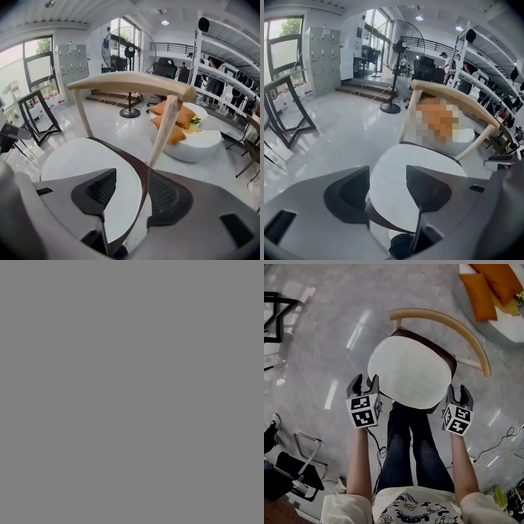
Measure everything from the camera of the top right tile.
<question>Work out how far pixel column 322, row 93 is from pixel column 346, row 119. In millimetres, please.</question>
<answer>Around 1647 millimetres.</answer>
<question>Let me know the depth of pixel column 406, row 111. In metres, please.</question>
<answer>Around 1.530 metres.</answer>
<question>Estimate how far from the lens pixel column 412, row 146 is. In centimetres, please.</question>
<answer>Around 33.0 centimetres.</answer>
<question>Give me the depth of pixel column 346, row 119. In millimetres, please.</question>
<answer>Around 1018 millimetres.</answer>
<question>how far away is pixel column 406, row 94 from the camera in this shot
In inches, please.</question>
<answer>Around 76.3 inches.</answer>
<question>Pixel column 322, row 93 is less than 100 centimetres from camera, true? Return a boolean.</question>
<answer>False</answer>
